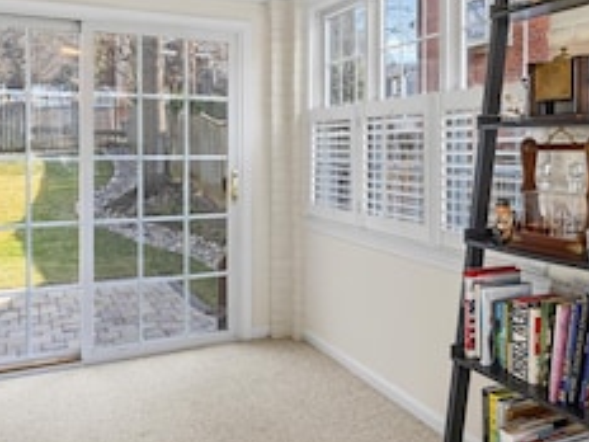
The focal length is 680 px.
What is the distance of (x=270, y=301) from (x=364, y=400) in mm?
1297

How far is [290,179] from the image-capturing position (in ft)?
14.8

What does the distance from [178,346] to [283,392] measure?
107 cm

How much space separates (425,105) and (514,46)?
1.95ft

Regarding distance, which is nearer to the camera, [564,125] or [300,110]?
[564,125]

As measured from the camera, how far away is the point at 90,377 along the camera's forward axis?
4.01m

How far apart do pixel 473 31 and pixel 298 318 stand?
239 cm

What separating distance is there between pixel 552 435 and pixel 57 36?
3459mm

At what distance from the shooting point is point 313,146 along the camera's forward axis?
4.24m

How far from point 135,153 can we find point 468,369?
2727 mm

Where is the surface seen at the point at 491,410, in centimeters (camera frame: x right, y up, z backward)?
(63, -59, -209)

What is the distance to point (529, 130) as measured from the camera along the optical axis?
2269 millimetres

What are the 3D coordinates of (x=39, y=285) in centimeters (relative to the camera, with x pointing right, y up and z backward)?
(-138, -34, -421)

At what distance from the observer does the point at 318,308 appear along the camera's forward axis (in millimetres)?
4259

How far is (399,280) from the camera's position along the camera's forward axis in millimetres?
3289

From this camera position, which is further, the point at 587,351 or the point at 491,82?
the point at 491,82

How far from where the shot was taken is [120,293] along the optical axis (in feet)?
14.1

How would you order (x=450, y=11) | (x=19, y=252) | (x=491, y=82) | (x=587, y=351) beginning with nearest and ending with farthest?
(x=587, y=351) < (x=491, y=82) < (x=450, y=11) < (x=19, y=252)

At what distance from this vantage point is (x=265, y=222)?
452cm

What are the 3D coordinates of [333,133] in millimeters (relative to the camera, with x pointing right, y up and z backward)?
(260, 523, -3975)

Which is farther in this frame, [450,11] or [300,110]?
[300,110]

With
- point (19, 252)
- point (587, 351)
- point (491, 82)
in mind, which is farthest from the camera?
point (19, 252)

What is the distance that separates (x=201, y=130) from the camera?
174 inches
